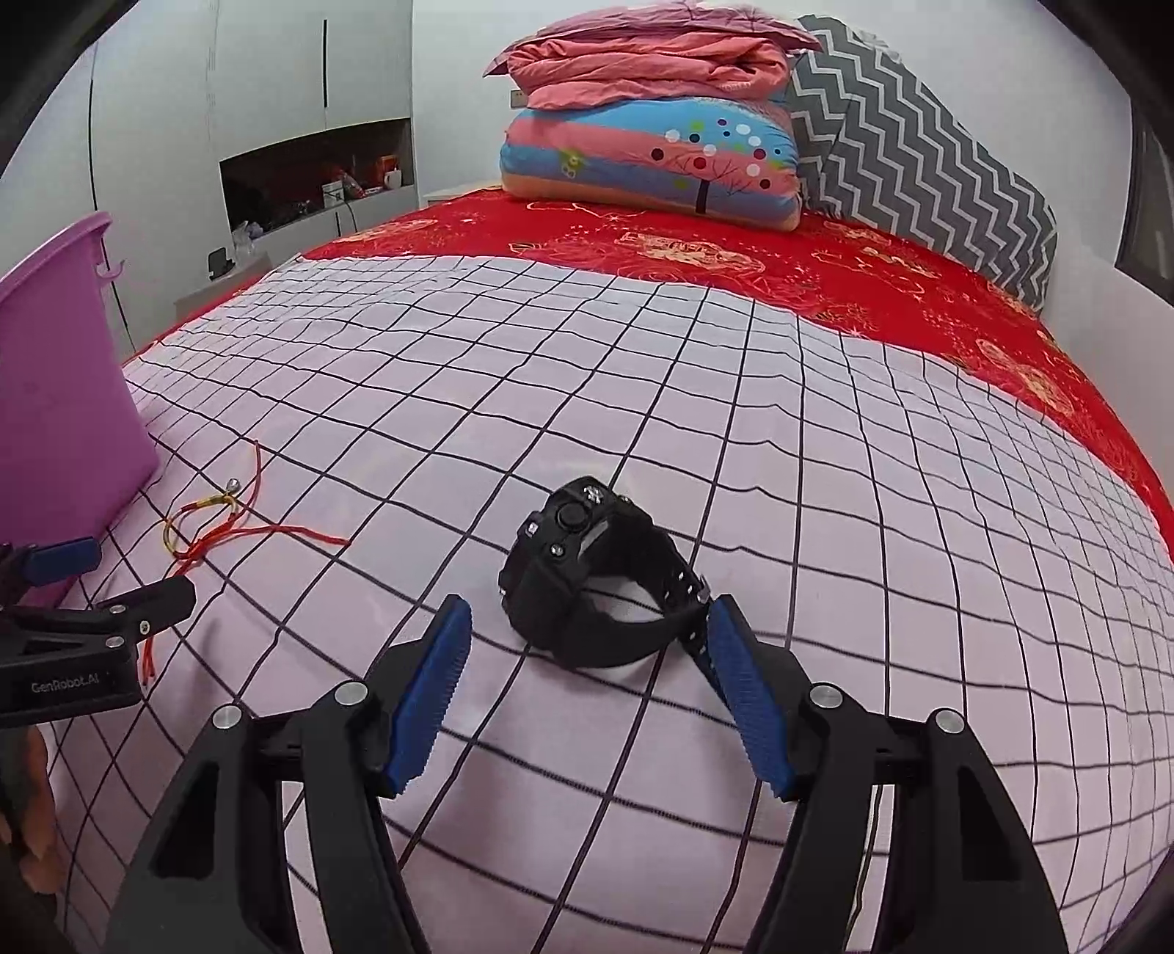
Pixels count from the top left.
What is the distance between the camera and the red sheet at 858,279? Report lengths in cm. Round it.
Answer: 58 centimetres.
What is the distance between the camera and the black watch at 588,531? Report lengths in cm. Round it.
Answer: 14 centimetres.
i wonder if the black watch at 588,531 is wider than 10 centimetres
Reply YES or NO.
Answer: NO.
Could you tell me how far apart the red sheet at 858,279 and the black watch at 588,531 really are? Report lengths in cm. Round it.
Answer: 72 centimetres.
